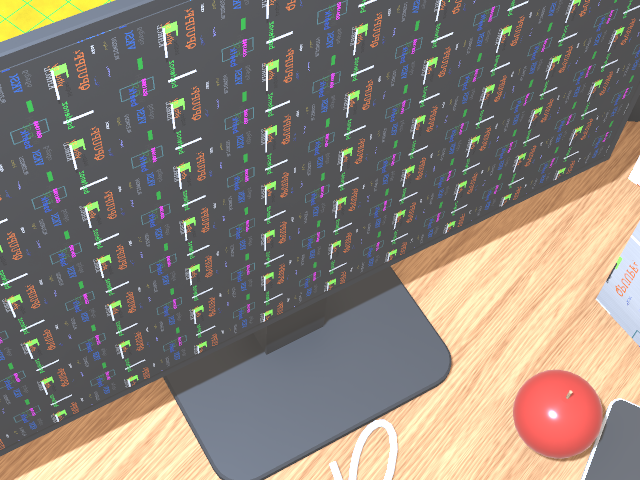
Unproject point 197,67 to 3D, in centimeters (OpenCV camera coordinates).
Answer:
(-6.1, -8.6, 52.7)

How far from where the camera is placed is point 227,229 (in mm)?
665

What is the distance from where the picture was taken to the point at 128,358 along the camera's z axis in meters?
0.731

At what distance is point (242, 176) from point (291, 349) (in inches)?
11.28

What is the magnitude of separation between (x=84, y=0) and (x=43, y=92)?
1.588m

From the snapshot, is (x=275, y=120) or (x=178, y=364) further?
(x=178, y=364)

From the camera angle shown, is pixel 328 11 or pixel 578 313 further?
pixel 578 313

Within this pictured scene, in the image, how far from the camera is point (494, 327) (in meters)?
0.913

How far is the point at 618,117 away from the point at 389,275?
9.17 inches

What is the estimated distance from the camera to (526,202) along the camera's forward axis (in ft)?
3.230

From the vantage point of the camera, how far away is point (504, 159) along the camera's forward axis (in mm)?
800

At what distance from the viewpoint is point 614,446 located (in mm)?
852

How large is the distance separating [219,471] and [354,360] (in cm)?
14.5

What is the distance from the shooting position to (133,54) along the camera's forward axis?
1.624 ft

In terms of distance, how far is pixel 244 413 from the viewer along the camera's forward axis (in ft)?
2.785

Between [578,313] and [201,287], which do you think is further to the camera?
[578,313]

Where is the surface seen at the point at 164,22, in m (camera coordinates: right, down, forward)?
(-0.072, -0.101, 0.489)
